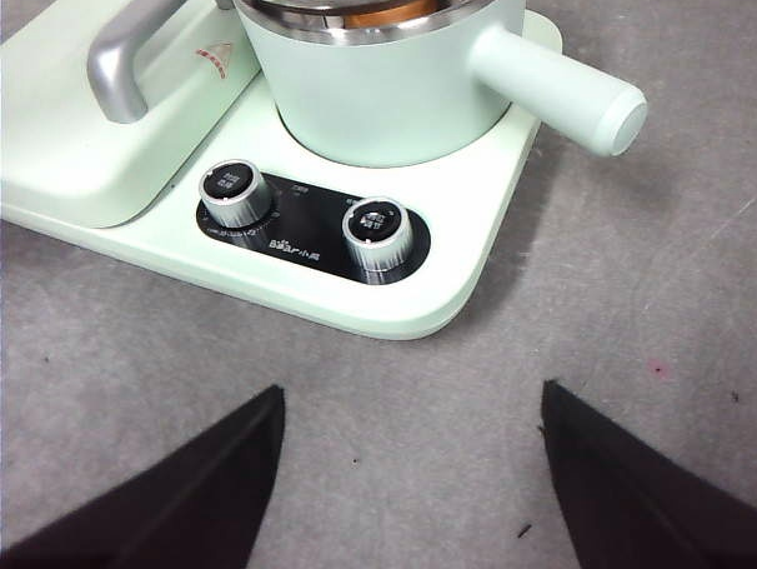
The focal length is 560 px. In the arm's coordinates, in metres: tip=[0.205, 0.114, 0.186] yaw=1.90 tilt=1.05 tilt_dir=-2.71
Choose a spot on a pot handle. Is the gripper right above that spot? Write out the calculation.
Pot handle: at (581, 100)
Spot straight below the gripper: (472, 562)
Offset right in the picture ≈ 0.065 m
Offset up in the picture ≈ 0.154 m
Picture right, in the arm's axes = (cos(yaw), sin(yaw)) = (cos(1.90), sin(1.90)) = (-0.323, 0.946)
Picture up, in the arm's axes = (-sin(yaw), cos(yaw)) = (-0.946, -0.323)
Move = offset right · picture right + offset up · picture up = 0.065 · (-0.323, 0.946) + 0.154 · (-0.946, -0.323) = (-0.167, 0.012) m
New position = tip + move = (0.205, 0.114) + (-0.167, 0.012) = (0.038, 0.126) m
Distance to move = √((-0.167)² + 0.012²) = 0.167 m
Lined up (within 0.02 m)? 0.167 ≥ 0.02, so no
